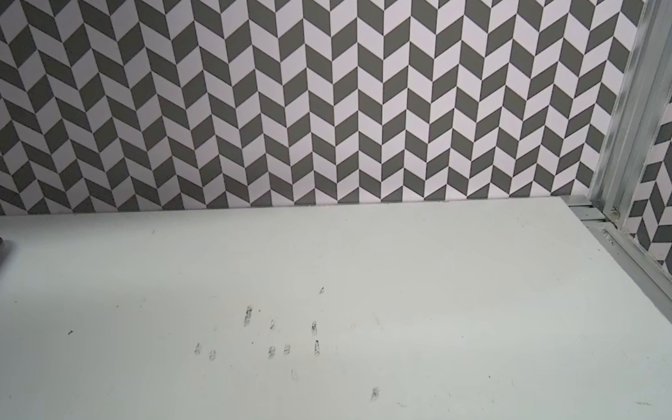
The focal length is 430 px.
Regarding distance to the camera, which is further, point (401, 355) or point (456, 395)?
point (401, 355)

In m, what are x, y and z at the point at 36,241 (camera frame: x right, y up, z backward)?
(-0.282, -0.028, -0.396)

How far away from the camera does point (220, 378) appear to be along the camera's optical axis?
10.23 inches

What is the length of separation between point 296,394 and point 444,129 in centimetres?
30.0

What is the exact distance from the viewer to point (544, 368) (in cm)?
27.3

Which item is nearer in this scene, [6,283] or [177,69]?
[6,283]

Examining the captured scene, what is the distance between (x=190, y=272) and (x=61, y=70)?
0.726 ft

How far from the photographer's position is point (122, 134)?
430mm

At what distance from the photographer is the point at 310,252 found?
0.384m

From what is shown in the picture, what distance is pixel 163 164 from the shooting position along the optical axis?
44.5 centimetres

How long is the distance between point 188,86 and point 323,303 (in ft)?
0.787

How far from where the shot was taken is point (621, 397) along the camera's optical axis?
25.6cm

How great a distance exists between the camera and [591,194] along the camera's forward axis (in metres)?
0.489

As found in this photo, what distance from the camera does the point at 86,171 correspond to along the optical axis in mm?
442

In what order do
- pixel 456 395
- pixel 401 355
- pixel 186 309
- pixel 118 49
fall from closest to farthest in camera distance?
pixel 456 395 < pixel 401 355 < pixel 186 309 < pixel 118 49

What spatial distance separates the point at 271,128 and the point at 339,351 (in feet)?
0.785

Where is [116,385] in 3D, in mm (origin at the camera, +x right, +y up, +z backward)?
(-134, -101, -253)

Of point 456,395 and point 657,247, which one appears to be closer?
point 456,395

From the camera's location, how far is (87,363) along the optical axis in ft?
0.877

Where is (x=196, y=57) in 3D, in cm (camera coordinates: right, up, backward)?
(-13.0, 13.2, -40.6)

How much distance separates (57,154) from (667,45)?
582 millimetres

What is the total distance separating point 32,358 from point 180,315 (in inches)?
3.72

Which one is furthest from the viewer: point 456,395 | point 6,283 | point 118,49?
point 118,49
